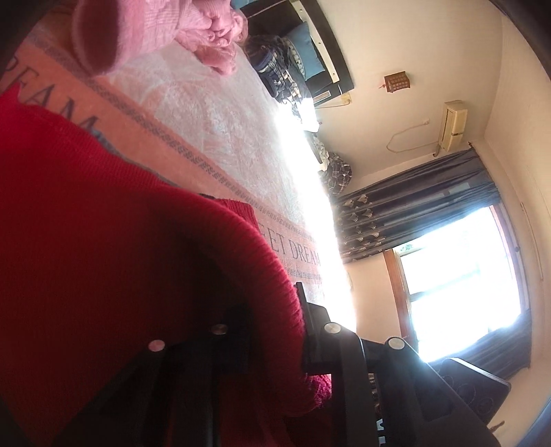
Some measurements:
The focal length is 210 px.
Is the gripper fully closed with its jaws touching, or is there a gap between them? There's a gap between them.
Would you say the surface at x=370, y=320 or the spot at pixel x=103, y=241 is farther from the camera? surface at x=370, y=320
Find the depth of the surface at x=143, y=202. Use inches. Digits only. 5.6
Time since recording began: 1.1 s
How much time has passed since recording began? 1.1 s
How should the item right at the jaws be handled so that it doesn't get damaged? Grip it gently and lift it slowly so the fabric doesn't snag or stretch.
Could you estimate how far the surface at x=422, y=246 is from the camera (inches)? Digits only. 86.6
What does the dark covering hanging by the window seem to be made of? It seems to be made of woven cloth.
